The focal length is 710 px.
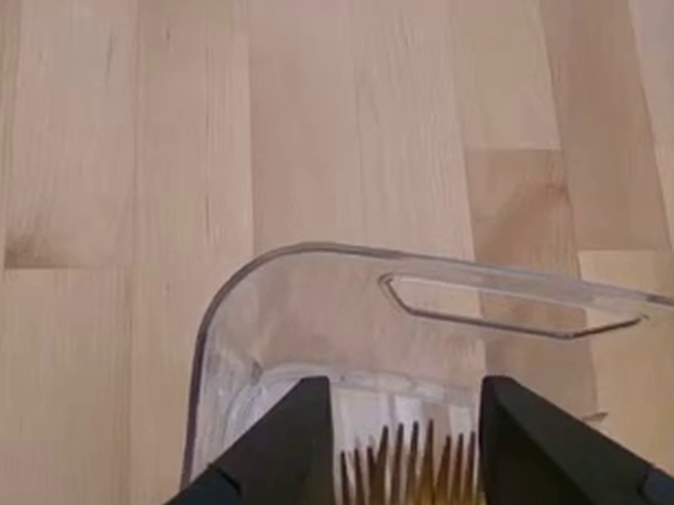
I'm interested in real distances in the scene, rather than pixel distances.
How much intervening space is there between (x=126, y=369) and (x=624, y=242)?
0.719ft

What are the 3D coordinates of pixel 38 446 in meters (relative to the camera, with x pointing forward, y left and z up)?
(0.247, 0.106, -0.069)

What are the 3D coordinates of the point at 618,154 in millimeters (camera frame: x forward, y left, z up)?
(333, -130, 45)

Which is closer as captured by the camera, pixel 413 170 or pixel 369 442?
pixel 369 442

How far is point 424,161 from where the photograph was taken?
1.029 feet

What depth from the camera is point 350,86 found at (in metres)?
0.320

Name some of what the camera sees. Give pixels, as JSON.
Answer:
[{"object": "clear tray", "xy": [290, 341]}]

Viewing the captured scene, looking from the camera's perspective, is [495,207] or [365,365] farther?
[495,207]

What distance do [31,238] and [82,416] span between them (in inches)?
2.82

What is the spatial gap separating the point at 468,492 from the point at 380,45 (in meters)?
0.199

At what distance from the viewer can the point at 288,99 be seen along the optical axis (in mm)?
312

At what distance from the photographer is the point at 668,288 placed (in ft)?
1.028

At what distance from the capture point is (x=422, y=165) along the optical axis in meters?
0.313

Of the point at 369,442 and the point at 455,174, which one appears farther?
the point at 455,174

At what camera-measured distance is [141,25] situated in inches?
12.29

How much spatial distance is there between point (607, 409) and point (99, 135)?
236 millimetres

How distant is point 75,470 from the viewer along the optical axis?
247mm

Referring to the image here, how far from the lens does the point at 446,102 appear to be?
326mm
